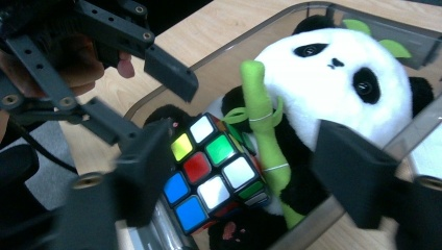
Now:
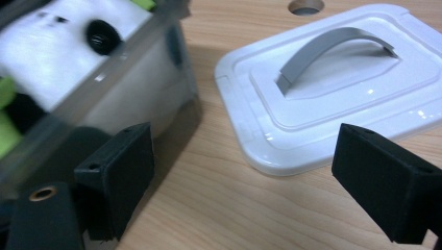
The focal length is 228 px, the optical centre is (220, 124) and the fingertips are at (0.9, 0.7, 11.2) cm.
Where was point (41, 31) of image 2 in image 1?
[320, 70]
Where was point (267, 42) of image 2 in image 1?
out of view
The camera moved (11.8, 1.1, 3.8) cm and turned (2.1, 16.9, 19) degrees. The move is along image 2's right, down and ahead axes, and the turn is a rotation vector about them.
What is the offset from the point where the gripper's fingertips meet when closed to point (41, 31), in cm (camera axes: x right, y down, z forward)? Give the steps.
Same point in image 1: (320, 70)
Lens distortion: small
Without the rotation = (320, 70) rotated by (-2.1, -16.9, -19) degrees = (228, 65)
Parallax in x = 228 - 41 = 187 px
Pixels from centre = 228 - 220 = 8 px
Depth = (focal length * move right - pixels from centre * move ahead) / parallax = (228 * 11.8 - 8 * 3.8) / 187 = (2690.4 - 30.4) / 187 = 2660 / 187 = 14.2 cm
Right of the camera ~ -11.3 cm
Down from the camera ~ -5.9 cm
From the fingertips = (right, down, depth) - fingertips = (-11.3, -5.9, 14.2) - (0.9, 0.7, 11.2) = (-12.2, -6.6, 3.0) cm
Between the fingers? no
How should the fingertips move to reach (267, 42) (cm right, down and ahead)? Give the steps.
Same point in image 1: out of view, so can't triangulate
Depth by eye ~ 28.3 cm
Right of the camera = (x - centre x) * depth / focal length = (267 - 220) * 28.3 / 228 = 5.8 cm
Down from the camera = (y - centre y) * depth / focal length = (42 - 124) * 28.3 / 228 = -10.2 cm
From the fingertips = (right, down, depth) - fingertips = (5.8, -10.2, 28.3) - (0.9, 0.7, 11.2) = (4.9, -10.9, 17.1) cm
Between the fingers? no
